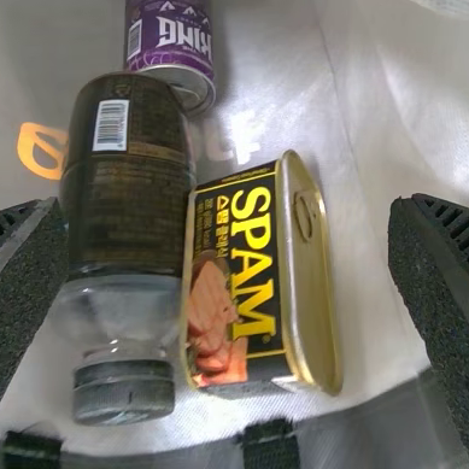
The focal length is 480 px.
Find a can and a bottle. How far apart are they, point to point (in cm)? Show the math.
Can: at (165, 5), depth ≈ 26.4 cm
Bottle: at (128, 203), depth ≈ 20.1 cm
Offset across the image ≈ 10.7 cm
Depth offset = 26.4 − 20.1 = 6.3 cm
Distance = √(offset across the image² + depth offset²) = √(10.7² + 6.3²) = 12.4 cm
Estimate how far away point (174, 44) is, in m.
0.255
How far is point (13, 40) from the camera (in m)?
0.320
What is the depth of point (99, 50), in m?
0.324
